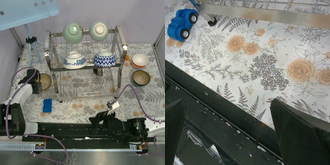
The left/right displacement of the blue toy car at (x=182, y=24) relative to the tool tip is 12.2 centimetres to the left.
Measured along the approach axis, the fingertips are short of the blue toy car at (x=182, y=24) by 28.9 centimetres.
